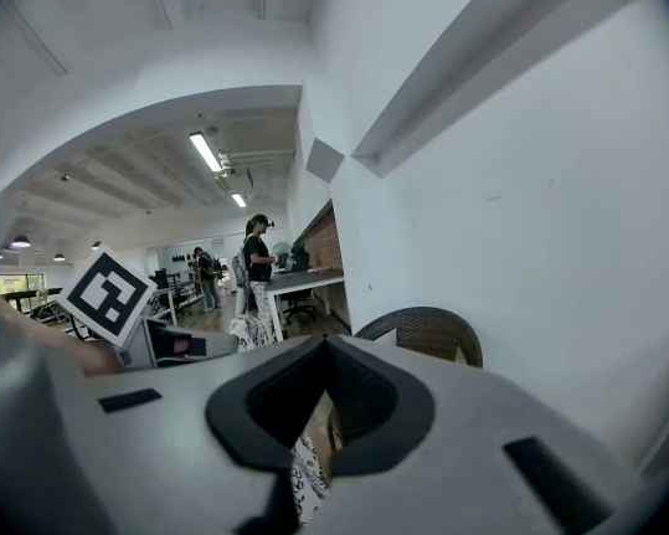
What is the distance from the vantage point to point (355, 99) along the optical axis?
0.71 m

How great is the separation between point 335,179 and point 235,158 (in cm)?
253.7

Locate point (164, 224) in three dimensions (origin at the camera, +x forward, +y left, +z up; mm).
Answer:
(4637, 5518, 1259)

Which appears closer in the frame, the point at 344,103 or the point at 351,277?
the point at 344,103

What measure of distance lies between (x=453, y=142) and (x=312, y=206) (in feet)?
6.39

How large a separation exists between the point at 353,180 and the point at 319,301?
3.08 metres

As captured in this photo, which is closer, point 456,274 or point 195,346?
point 195,346

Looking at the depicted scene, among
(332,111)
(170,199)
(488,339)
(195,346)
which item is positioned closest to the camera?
(195,346)

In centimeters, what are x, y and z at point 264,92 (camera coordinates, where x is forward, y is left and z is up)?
(91.0, 47.4, 119.5)

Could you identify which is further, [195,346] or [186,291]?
[186,291]

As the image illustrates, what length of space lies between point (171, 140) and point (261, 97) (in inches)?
116.46

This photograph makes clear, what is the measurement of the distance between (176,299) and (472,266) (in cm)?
559.3

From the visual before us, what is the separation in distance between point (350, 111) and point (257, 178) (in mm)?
3940

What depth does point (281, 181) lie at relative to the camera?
456.3 cm

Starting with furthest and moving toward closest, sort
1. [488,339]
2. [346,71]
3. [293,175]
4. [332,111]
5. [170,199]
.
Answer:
[170,199]
[293,175]
[332,111]
[346,71]
[488,339]

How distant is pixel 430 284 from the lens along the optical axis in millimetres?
797

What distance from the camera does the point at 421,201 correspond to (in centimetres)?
73.8

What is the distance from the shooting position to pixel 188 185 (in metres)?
4.04

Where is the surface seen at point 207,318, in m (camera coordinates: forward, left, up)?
(3.438, 2.621, -1.131)

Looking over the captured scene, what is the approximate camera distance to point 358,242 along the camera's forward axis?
1017mm

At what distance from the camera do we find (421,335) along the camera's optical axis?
2.466 ft

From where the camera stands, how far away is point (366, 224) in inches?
38.05

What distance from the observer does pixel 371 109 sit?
628 mm
